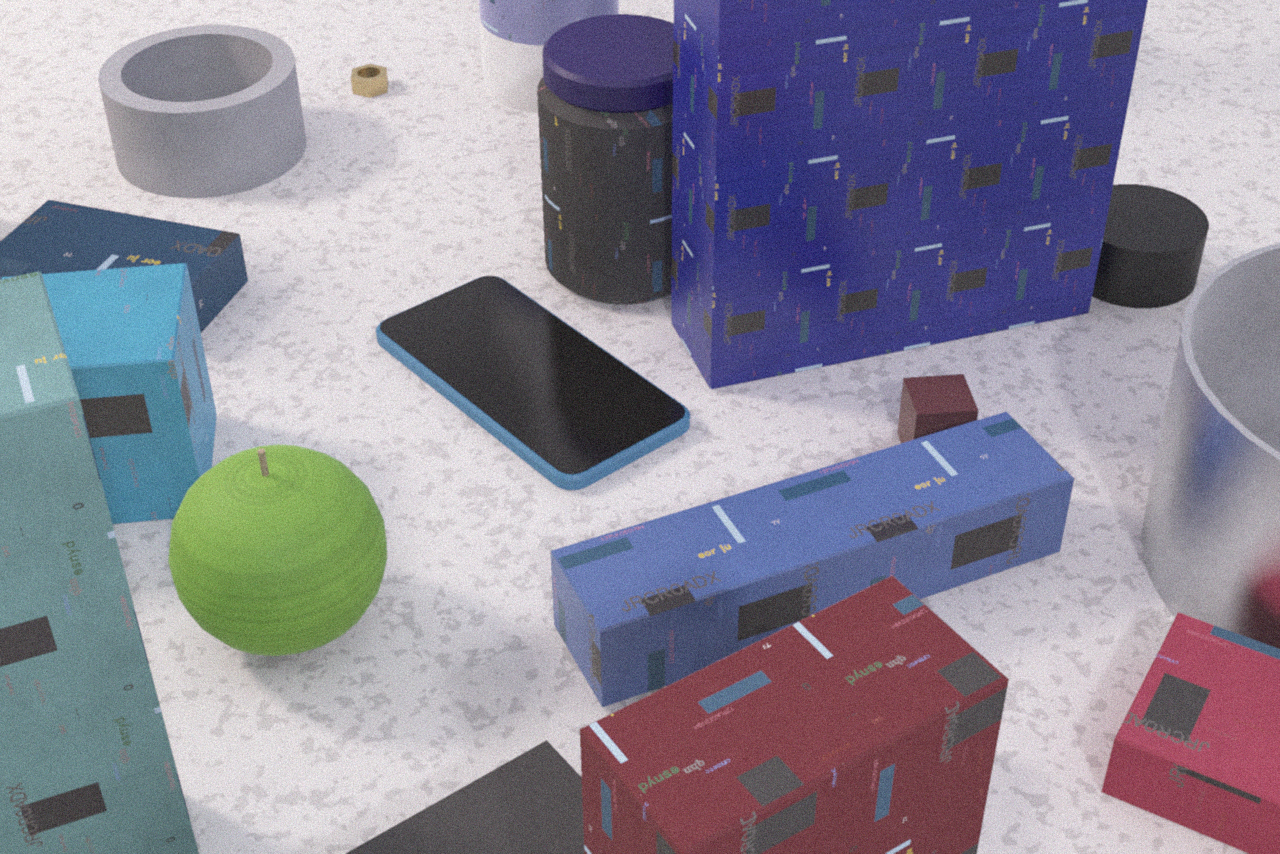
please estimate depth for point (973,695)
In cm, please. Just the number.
35.6
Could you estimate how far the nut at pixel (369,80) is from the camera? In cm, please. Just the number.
94.3
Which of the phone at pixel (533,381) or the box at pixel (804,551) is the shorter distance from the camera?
box
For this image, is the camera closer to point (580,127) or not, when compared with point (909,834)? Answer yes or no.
no
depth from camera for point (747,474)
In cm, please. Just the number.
69.3
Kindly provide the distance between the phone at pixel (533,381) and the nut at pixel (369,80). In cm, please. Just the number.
29.2
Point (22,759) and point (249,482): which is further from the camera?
point (249,482)
